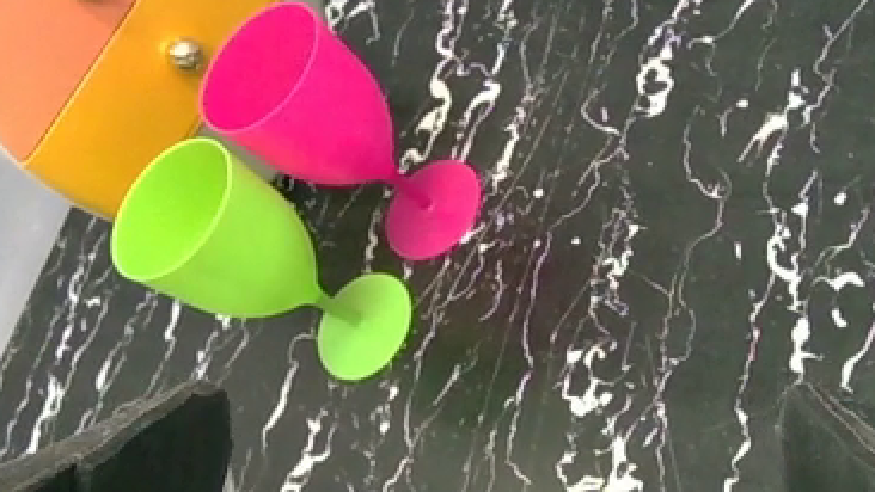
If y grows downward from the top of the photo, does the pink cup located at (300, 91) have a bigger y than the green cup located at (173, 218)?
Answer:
no
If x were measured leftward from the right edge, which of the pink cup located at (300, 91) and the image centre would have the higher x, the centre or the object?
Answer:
the object
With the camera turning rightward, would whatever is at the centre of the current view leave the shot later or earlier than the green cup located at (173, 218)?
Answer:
later
